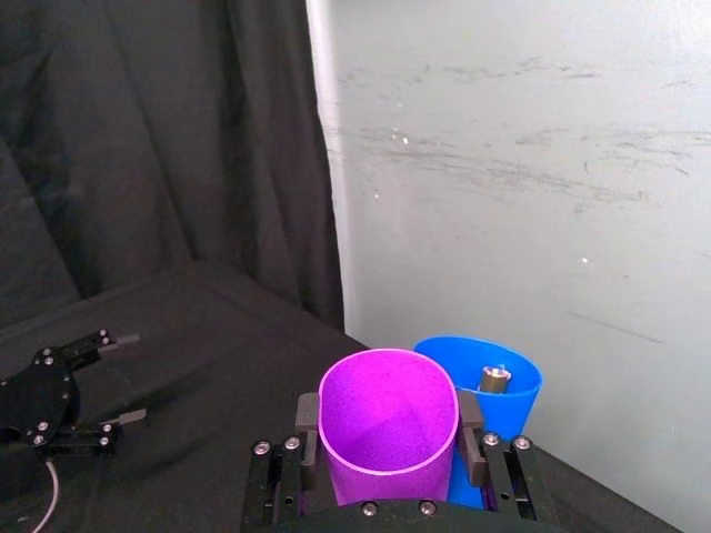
Operator: Pick the farther one: the surface at (82, 305) or the surface at (332, 414).
a: the surface at (332, 414) b: the surface at (82, 305)
Robot: b
Operator: Is distance camera to the surface at (273, 33) smaller than 0.5 m?
a: Yes b: No
Robot: b
Operator: What distance is there between the surface at (332, 414) and the surface at (74, 235)?
a: 0.487 m b: 1.023 m c: 1.483 m d: 0.706 m
Robot: d
